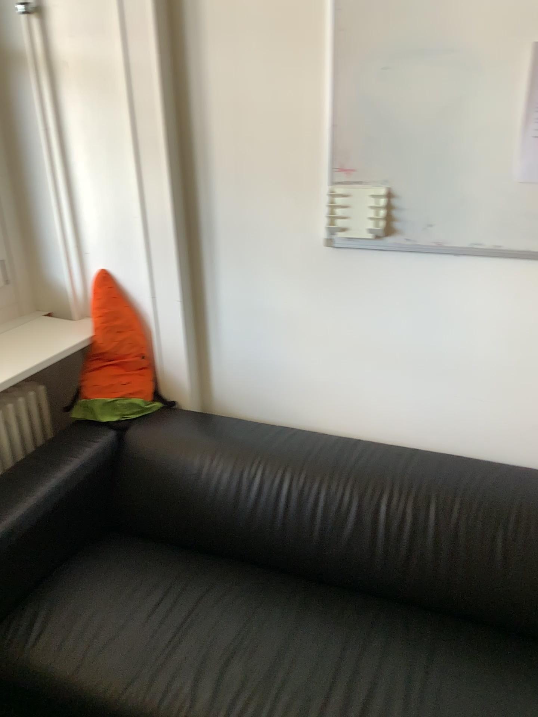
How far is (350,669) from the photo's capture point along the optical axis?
4.36ft

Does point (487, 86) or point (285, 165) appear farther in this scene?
point (285, 165)

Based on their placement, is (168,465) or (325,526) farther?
(168,465)

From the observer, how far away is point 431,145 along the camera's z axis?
145 centimetres

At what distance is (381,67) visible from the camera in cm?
144

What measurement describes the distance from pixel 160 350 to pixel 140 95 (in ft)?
2.62

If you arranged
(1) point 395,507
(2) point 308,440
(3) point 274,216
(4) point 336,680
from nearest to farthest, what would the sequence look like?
(4) point 336,680
(1) point 395,507
(3) point 274,216
(2) point 308,440

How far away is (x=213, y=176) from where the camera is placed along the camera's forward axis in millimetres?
1745

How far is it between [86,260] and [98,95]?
531mm

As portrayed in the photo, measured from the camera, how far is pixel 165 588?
160 centimetres

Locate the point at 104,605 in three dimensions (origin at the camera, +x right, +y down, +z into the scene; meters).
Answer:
(-0.42, 0.66, 1.53)

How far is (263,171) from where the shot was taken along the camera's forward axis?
66.1 inches

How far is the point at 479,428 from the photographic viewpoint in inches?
66.7

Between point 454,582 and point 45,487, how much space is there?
1.13 m

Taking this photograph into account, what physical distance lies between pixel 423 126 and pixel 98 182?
1025mm

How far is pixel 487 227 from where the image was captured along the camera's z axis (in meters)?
1.47

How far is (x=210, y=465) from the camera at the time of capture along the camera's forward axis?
176cm

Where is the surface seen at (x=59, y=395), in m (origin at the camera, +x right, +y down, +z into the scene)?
(-0.80, 0.17, 2.28)

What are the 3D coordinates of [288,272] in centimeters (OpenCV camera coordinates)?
(6, -23, 176)

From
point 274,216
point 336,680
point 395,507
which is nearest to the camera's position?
point 336,680

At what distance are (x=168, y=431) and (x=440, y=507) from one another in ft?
2.77

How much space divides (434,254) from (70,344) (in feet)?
3.82

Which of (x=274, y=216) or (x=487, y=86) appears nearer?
(x=487, y=86)
